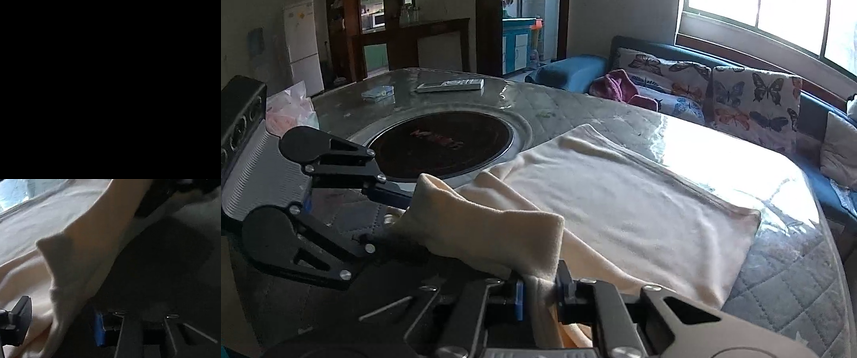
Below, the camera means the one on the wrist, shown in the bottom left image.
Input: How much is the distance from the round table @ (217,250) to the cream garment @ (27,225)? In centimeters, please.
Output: Approx. 25.7 cm.
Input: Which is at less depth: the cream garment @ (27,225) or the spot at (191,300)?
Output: The spot at (191,300).
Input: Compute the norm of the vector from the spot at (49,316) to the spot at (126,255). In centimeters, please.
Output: Approx. 11.3 cm.
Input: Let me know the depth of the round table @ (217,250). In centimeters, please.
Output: Approx. 22.6 cm.
